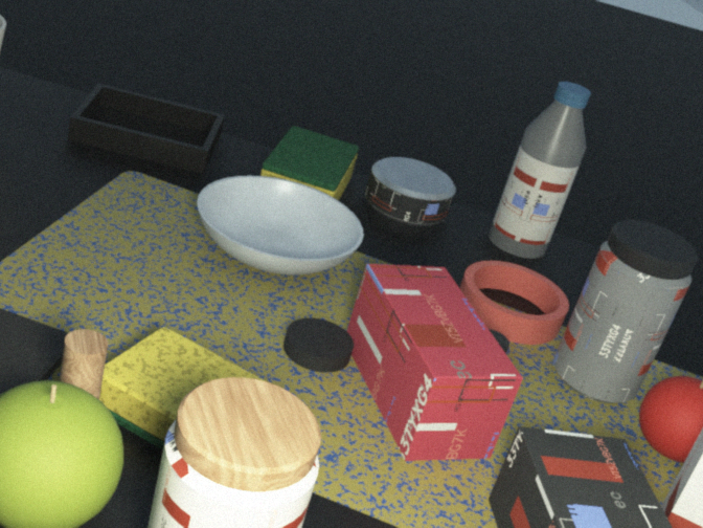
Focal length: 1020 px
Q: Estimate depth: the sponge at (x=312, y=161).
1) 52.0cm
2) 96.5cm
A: 2) 96.5cm
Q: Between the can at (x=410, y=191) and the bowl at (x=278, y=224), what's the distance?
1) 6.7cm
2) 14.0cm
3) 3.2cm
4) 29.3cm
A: 2) 14.0cm
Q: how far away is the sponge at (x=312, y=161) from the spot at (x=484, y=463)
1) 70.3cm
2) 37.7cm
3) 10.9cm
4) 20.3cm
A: 2) 37.7cm
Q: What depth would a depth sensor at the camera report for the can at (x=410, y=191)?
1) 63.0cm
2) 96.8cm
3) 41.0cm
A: 2) 96.8cm
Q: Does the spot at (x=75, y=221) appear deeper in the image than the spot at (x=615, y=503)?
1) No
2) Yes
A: 2) Yes
